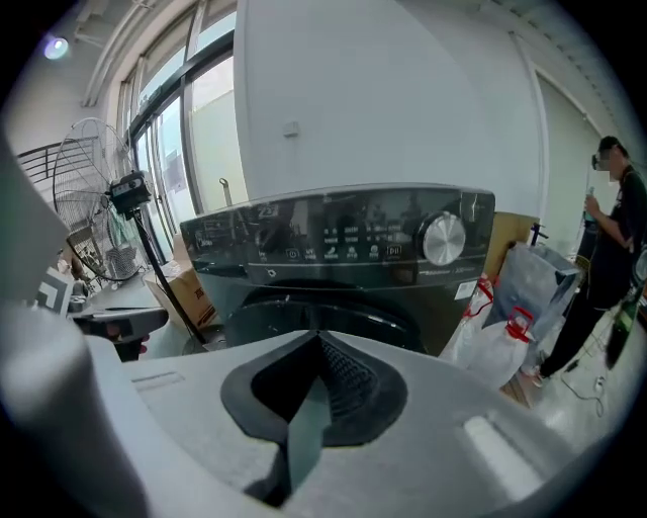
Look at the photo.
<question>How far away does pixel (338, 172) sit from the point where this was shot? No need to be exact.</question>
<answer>82 cm</answer>
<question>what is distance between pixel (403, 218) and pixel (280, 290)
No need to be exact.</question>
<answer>21 cm</answer>
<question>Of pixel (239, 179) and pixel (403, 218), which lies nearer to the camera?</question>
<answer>pixel (403, 218)</answer>
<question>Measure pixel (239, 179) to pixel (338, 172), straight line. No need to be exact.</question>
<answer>98 cm</answer>
